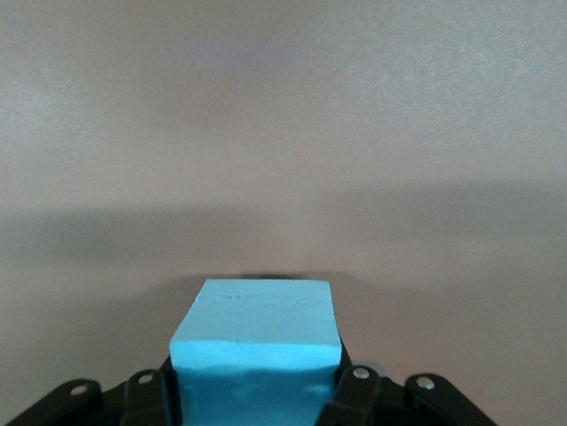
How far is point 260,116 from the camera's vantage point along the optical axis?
0.185m

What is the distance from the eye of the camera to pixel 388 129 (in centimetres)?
18.4

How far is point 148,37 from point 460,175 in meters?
0.183

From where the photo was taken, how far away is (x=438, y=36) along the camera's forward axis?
175 millimetres

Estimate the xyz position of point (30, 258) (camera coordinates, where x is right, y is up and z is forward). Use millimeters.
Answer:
(-153, -26, 203)

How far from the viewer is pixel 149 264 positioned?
0.663 ft

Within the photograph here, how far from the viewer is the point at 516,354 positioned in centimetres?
20.7

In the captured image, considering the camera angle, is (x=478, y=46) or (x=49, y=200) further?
(x=49, y=200)

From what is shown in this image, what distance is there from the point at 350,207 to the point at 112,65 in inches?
5.89

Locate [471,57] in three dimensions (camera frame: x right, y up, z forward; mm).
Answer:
(97, 82, 177)

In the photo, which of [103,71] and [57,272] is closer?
[103,71]

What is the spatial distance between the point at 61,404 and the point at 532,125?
238 millimetres

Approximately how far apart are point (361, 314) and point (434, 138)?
4.27 inches

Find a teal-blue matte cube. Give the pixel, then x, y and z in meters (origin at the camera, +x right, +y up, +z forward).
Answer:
[257, 343], at (-0.009, -0.043, 0.114)

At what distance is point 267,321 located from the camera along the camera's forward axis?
5.07 inches

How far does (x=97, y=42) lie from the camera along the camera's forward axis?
0.586ft

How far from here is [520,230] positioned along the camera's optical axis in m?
0.193
